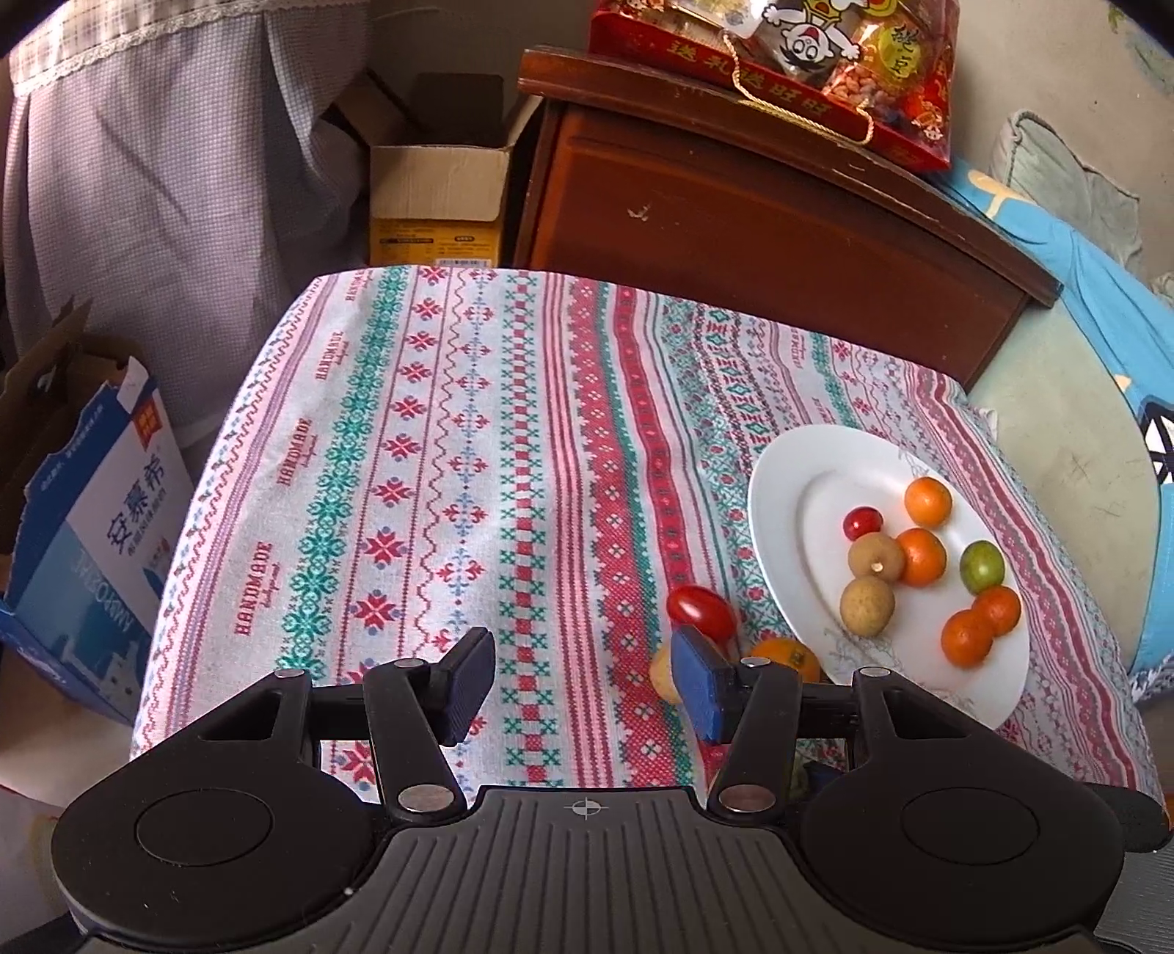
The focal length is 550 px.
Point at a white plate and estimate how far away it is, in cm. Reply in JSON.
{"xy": [821, 472], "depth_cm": 29.5}
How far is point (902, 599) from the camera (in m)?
0.25
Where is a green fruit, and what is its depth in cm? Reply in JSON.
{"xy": [984, 568], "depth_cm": 25.5}
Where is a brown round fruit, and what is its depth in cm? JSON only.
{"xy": [874, 555], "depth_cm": 24.0}
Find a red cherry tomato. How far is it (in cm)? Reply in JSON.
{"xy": [690, 604], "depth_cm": 20.9}
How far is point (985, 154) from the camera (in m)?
0.53
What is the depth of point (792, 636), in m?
0.22
